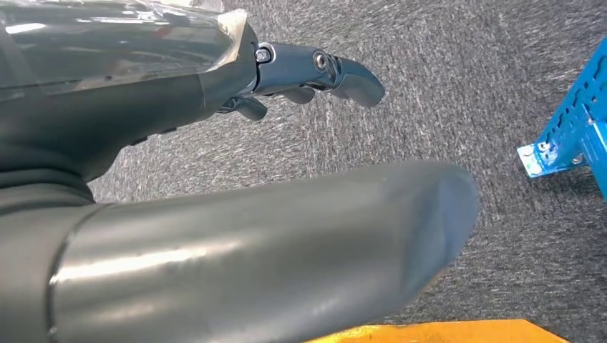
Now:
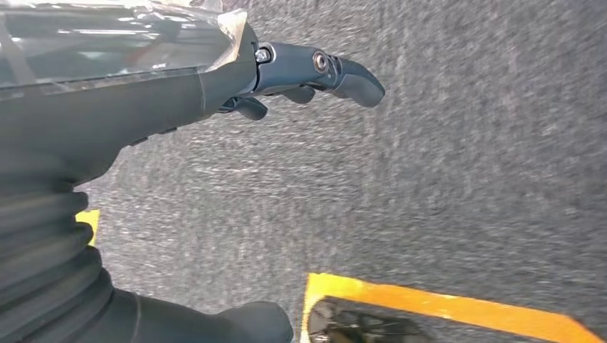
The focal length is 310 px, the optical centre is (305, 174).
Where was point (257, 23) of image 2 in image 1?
hidden
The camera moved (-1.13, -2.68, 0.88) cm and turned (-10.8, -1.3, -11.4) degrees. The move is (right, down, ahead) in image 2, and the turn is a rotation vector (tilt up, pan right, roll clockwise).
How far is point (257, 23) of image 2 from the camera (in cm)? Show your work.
In image 1: hidden, so can't triangulate
Depth by eye ~ 67.2 cm
